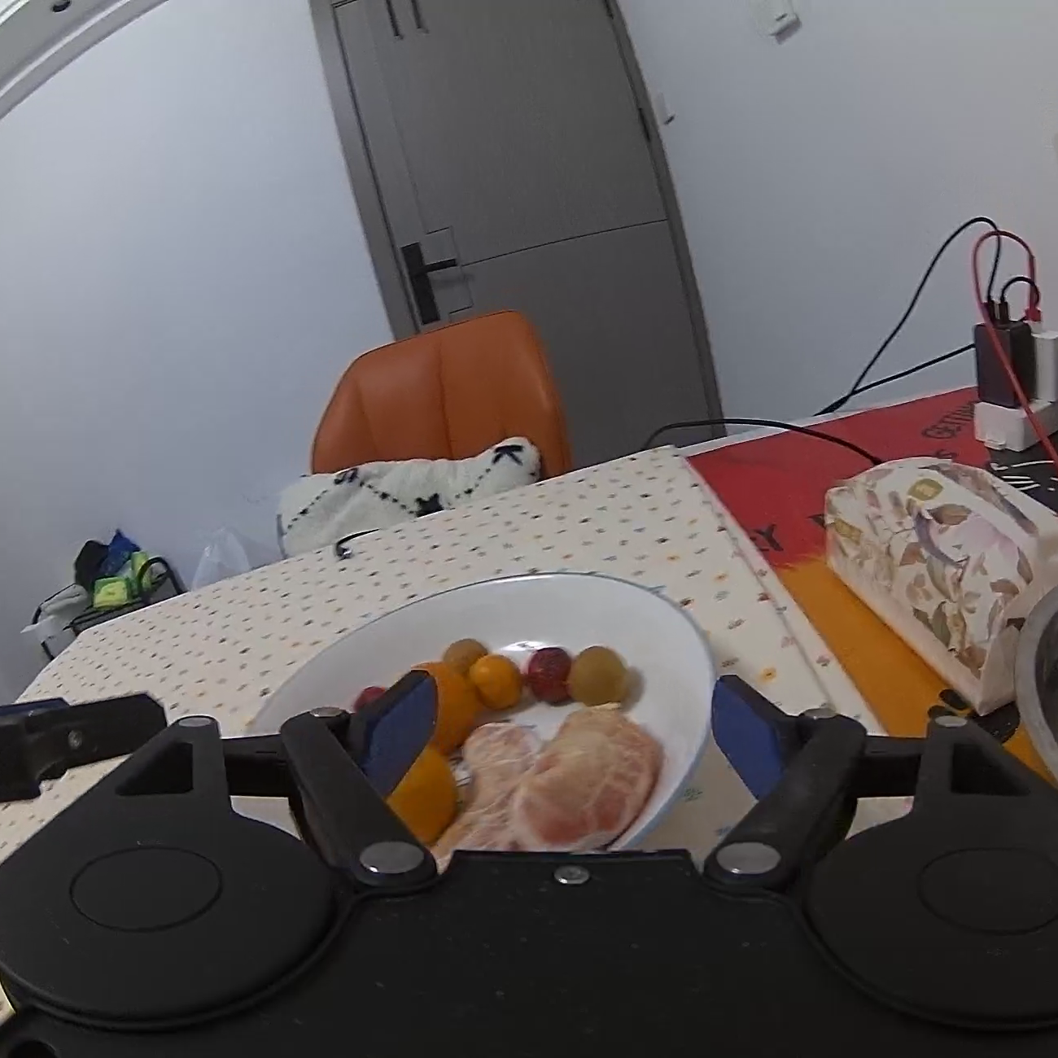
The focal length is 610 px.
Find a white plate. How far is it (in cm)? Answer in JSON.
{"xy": [574, 611], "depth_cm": 28.9}
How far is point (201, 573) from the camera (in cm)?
148.2
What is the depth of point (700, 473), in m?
0.490
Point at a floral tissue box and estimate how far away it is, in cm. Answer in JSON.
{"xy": [950, 553], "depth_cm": 20.2}
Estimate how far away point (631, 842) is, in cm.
15.1
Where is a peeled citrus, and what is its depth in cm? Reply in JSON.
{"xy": [456, 699], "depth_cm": 24.5}
